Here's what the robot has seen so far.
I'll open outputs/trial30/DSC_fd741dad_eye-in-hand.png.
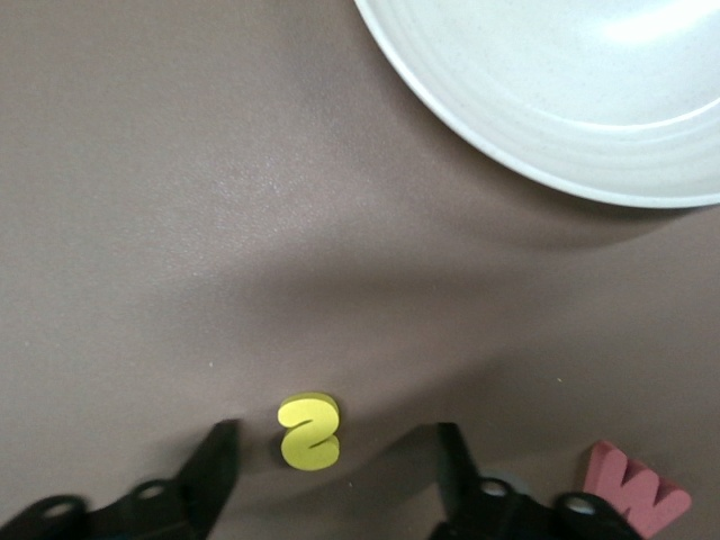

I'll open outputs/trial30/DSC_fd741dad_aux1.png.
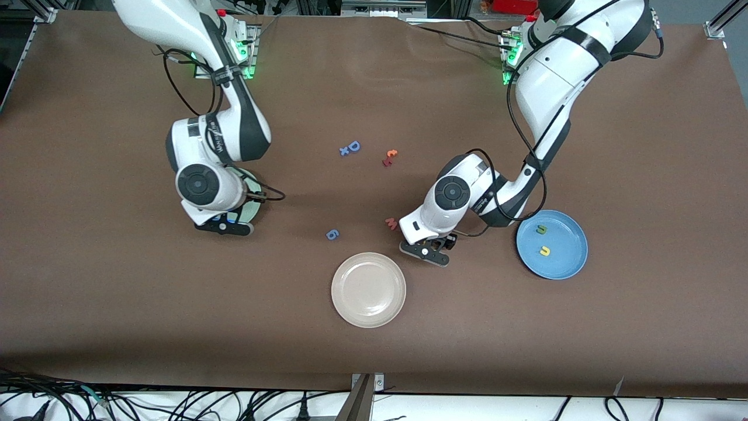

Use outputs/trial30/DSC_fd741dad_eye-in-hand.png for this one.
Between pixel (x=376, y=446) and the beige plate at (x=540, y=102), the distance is 12.7 centimeters.
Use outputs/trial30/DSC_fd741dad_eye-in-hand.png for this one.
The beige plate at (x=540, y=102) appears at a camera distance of 14.0 centimeters.
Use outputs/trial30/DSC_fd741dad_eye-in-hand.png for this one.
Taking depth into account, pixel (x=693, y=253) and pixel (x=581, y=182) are 6.3 centimeters apart.
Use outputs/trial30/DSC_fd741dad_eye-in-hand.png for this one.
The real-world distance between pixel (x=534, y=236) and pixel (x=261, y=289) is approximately 9.5 centimeters.
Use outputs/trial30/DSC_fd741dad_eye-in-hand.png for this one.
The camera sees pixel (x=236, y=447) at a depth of 15.0 centimeters.
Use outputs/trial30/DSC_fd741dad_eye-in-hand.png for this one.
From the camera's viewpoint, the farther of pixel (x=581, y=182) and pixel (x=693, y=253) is pixel (x=693, y=253).
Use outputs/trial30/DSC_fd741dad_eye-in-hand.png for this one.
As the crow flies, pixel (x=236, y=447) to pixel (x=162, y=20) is 14.4 centimeters.
